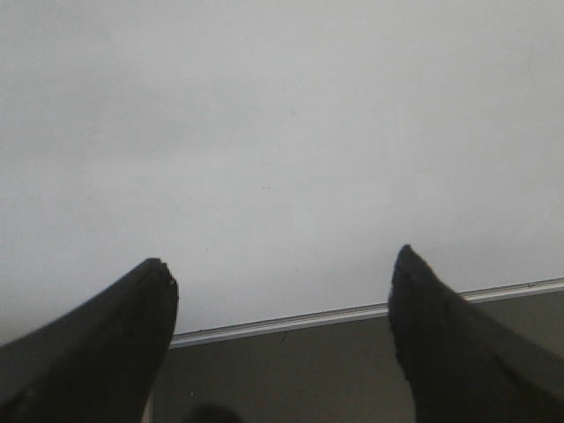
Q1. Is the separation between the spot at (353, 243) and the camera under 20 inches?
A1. Yes

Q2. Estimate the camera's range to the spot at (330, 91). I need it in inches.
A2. 13.3 inches

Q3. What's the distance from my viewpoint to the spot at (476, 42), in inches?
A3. 13.1 inches

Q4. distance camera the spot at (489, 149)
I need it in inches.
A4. 14.9 inches

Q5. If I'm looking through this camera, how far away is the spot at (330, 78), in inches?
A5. 13.1 inches

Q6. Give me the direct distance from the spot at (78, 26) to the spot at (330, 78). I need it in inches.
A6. 7.1 inches

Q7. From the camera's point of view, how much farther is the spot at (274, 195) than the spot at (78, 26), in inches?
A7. 3.3 inches

